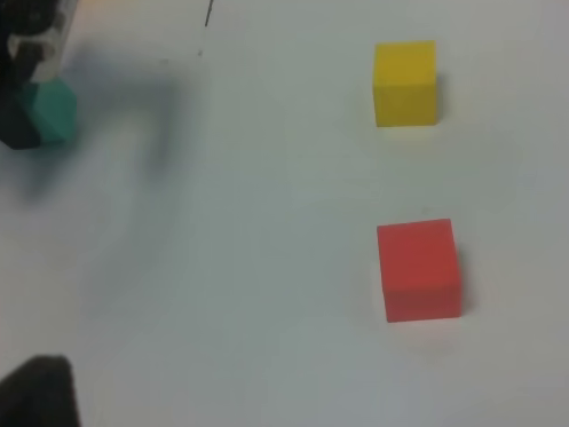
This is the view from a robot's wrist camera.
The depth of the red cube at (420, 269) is 36.4 cm.
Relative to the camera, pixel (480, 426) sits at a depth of 35.0 cm.
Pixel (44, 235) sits 46.8 cm from the camera.
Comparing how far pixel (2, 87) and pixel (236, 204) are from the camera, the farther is pixel (236, 204).
